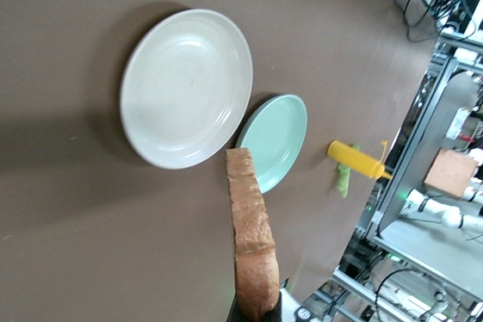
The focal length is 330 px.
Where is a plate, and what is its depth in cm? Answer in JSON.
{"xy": [186, 87], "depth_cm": 42.0}
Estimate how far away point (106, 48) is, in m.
0.329
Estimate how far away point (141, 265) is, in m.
0.519
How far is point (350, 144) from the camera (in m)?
1.047
